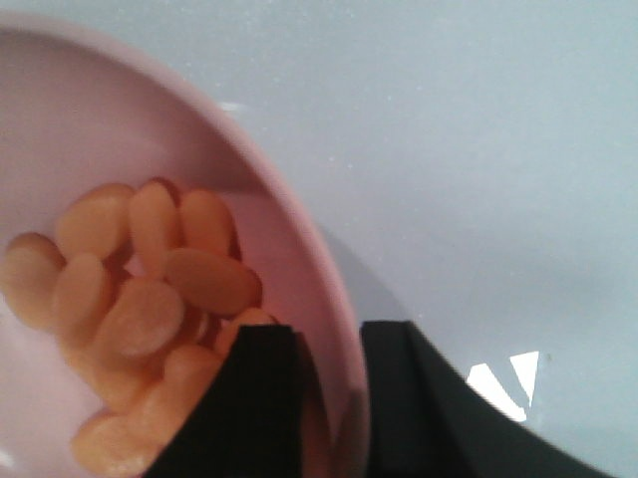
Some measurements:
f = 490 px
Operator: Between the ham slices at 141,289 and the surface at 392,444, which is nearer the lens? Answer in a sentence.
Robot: Comparing how far the surface at 392,444 and the ham slices at 141,289 are from the camera, the nearer is the surface at 392,444.
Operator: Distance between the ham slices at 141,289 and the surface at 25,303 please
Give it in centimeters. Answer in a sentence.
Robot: Measured point to point, the ham slices at 141,289 and the surface at 25,303 are 3.9 cm apart.
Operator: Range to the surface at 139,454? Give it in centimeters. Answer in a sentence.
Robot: The surface at 139,454 has a depth from the camera of 14.0 cm.
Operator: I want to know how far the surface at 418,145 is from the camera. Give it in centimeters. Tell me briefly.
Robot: The surface at 418,145 sits 14.3 cm from the camera.
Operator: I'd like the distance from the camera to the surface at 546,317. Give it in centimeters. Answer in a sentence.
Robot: In camera coordinates, the surface at 546,317 has a depth of 14.3 cm.
